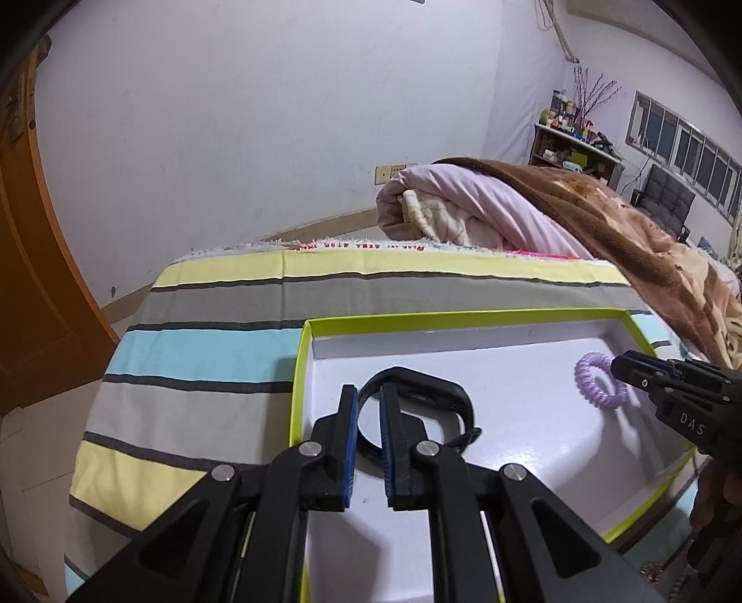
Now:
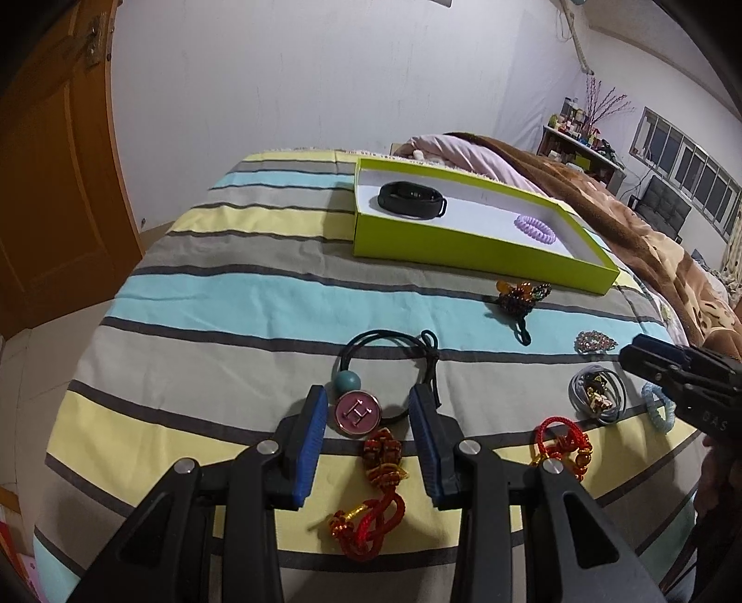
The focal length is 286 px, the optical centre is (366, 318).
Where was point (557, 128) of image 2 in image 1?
[549, 125]
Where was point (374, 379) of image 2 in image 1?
out of view
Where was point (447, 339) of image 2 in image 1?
out of view
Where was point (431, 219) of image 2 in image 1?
hidden
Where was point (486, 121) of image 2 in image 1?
[479, 123]
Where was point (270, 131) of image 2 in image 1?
[235, 170]
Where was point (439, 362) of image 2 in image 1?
out of view
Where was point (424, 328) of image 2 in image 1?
out of view
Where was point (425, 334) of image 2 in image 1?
out of view
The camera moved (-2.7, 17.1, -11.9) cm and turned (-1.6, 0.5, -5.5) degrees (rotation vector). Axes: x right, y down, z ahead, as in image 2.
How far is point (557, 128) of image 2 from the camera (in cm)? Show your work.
Same point in image 1: (549, 125)
Lens distortion: too large to triangulate
Depth by eye: about 154.2 cm
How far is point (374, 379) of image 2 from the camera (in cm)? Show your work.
Same point in image 1: out of view, so can't triangulate
Depth by eye: about 13.8 cm
